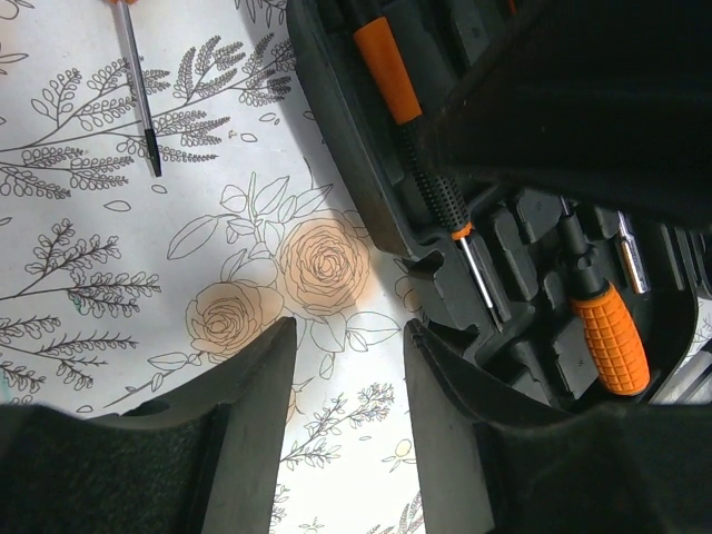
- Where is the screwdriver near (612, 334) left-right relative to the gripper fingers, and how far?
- Maybe 4.9 in to the right.
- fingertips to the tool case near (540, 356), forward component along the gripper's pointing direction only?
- Around 0.6 in forward.
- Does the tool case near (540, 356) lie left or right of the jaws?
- The answer is right.
